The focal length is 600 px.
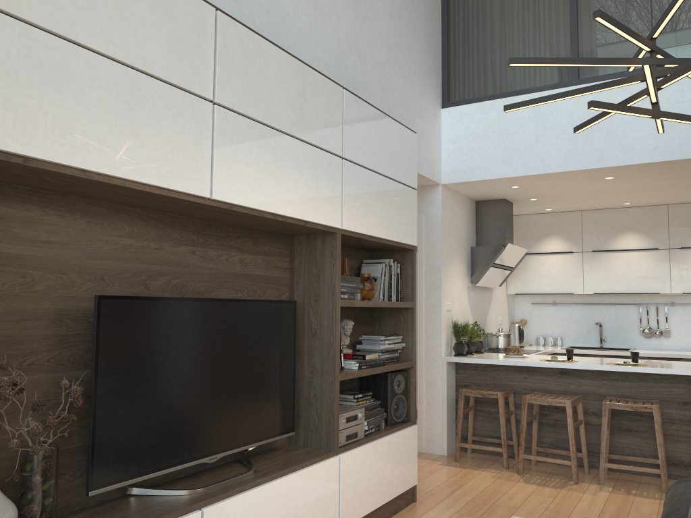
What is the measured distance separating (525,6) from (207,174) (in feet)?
13.2

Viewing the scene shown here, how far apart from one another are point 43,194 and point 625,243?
6.03m

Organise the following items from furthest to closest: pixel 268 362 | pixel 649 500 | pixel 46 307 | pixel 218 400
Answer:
1. pixel 649 500
2. pixel 268 362
3. pixel 218 400
4. pixel 46 307

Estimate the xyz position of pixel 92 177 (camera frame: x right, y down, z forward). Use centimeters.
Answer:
(-81, -26, 191)

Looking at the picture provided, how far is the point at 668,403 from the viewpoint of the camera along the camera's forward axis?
15.0 feet

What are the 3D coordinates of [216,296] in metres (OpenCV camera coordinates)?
(-0.61, 0.18, 2.84)

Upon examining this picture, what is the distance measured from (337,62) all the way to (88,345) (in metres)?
2.49

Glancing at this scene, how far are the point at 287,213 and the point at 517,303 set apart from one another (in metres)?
5.22

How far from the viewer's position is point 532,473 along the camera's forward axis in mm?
4651

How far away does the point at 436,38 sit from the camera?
215 inches

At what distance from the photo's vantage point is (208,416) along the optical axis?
257cm

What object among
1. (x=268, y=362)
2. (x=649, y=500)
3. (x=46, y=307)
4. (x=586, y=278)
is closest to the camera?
(x=46, y=307)

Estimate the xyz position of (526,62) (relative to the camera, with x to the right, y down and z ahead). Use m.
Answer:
(0.68, -0.74, 2.24)

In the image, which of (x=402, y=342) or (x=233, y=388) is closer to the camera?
(x=233, y=388)

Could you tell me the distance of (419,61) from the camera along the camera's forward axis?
5.09m

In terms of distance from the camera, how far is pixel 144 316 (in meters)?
2.30

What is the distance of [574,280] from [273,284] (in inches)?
182

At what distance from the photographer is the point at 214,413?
261 centimetres

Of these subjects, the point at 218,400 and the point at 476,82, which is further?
the point at 476,82

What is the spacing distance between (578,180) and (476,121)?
3.35 feet

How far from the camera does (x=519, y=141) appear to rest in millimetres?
5089

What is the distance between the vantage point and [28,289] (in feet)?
6.70
